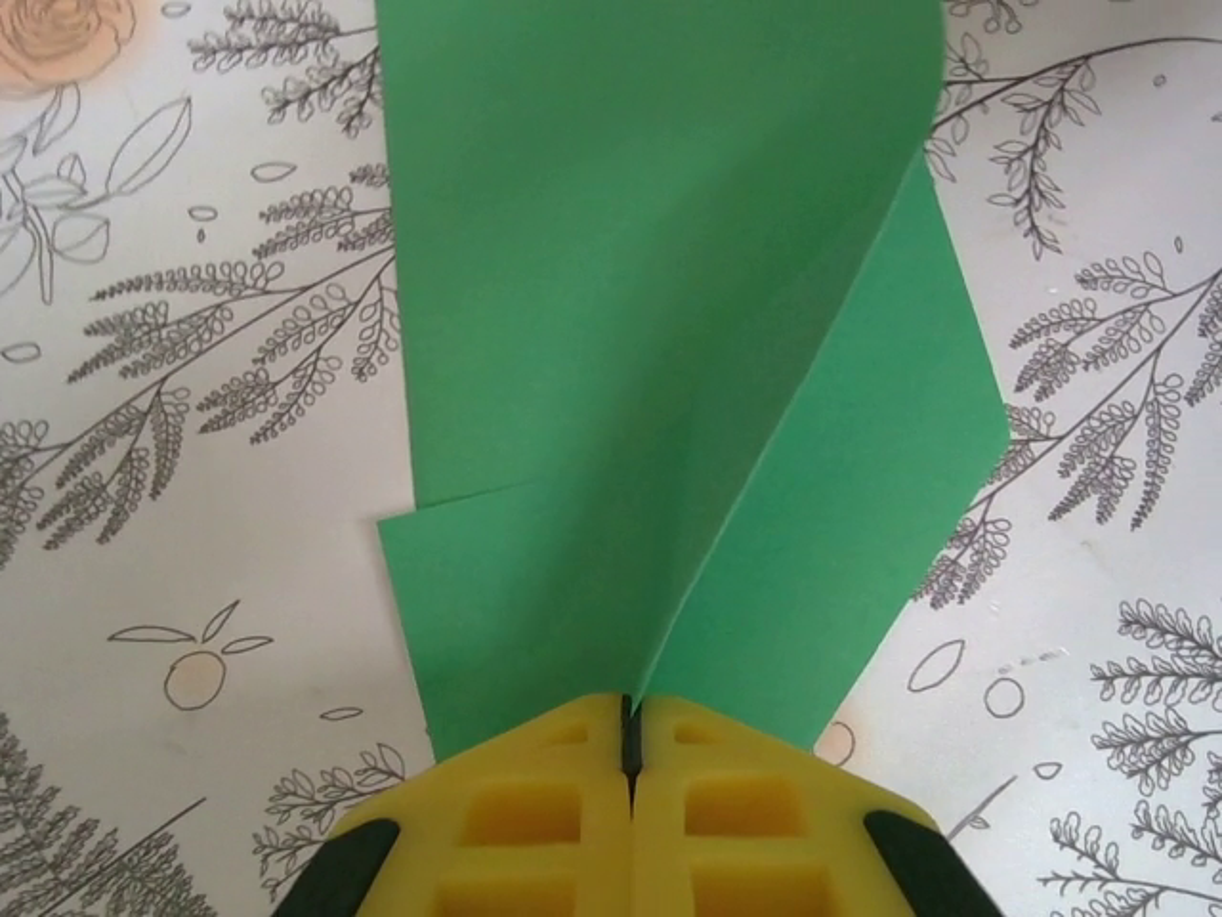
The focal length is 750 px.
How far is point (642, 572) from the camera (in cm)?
11.1
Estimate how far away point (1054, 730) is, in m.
0.112
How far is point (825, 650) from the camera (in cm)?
11.1
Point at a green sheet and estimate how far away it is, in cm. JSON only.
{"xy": [707, 411], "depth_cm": 11.8}
